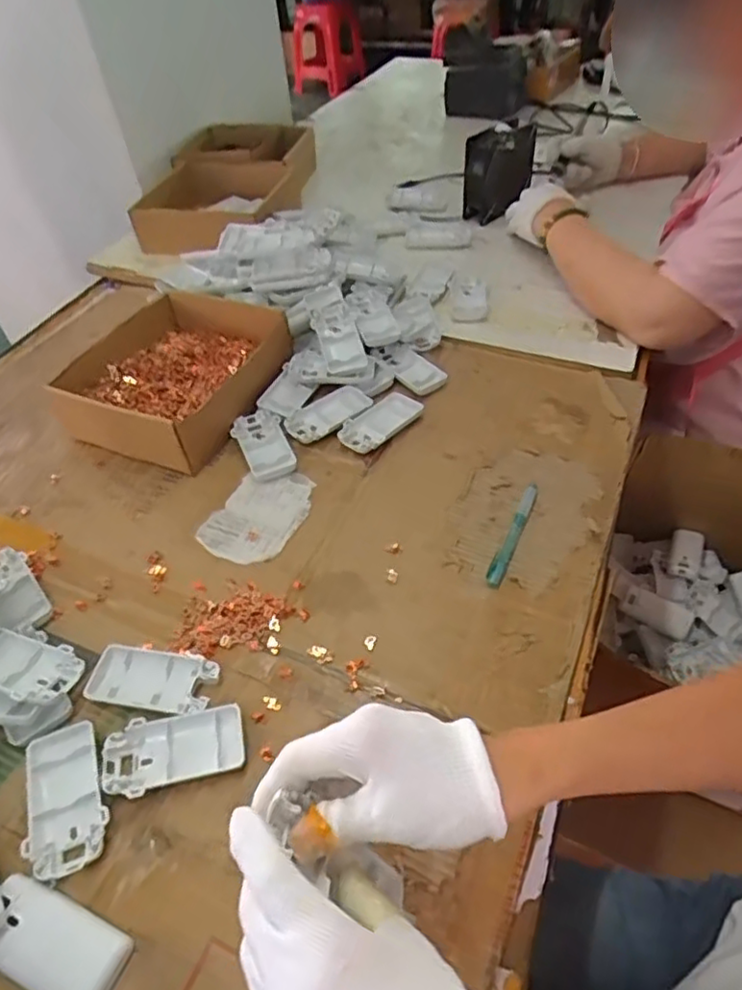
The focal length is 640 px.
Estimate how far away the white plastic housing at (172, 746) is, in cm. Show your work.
Edges: (101, 764), (244, 742)
Physical span ≈ 10.3 cm
Apparent span = sqrt((244 - 101)^2 + (764 - 742)^2) = 145 px
Depth = focal length * physical span / apparent span = 640 * 10.3 / 145 = 45.5 cm
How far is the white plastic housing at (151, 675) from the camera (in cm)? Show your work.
Edges: (95, 665), (217, 682)
Physical span ≈ 9.4 cm
Apparent span = sqrt((217 - 95)^2 + (682 - 665)^2) = 123 px
Depth = focal length * physical span / apparent span = 640 * 9.4 / 123 = 48.9 cm
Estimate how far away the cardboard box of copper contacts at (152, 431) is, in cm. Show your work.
Edges: (104, 449), (250, 304)
Physical span ≈ 23.1 cm
Apparent span = sqrt((250 - 104)^2 + (449 - 304)^2) = 206 px
Depth = focal length * physical span / apparent span = 640 * 23.1 / 206 = 71.8 cm
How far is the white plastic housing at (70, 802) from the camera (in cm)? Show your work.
Edges: (71, 725), (62, 878)
Physical span ≈ 10.4 cm
Apparent span = sqrt((71 - 62)^2 + (878 - 725)^2) = 153 px
Depth = focal length * physical span / apparent span = 640 * 10.4 / 153 = 43.5 cm
